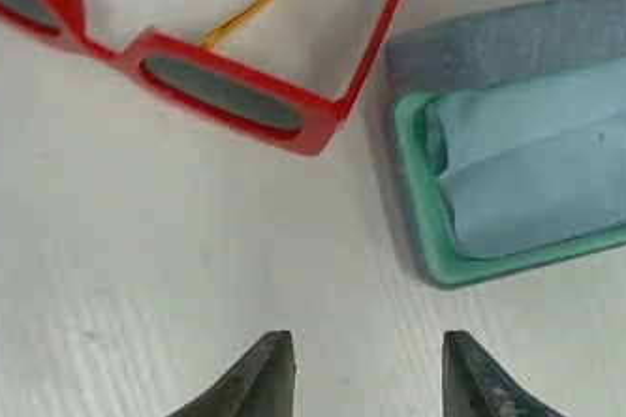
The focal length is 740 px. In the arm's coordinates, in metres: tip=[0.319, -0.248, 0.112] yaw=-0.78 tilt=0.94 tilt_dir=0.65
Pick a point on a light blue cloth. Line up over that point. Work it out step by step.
Light blue cloth: at (559, 158)
Spot straight below the gripper: (311, 322)
Offset right in the image ≈ 0.088 m
Offset up in the image ≈ 0.056 m
Image right, in the arm's axes = (cos(yaw), sin(yaw)) = (cos(-0.78), sin(-0.78)) = (0.711, -0.703)
Image up, in the arm's axes = (-sin(yaw), cos(yaw)) = (0.703, 0.711)
Move = offset right · image right + offset up · image up = 0.088 · (0.711, -0.703) + 0.056 · (0.703, 0.711) = (0.102, -0.022) m
New position = tip + move = (0.319, -0.248) + (0.102, -0.022) = (0.421, -0.270) m
Distance to move = √(0.102² + (-0.022)²) = 0.104 m
Lined up before moving (within 0.02 m)? 0.104 ≥ 0.02, so no
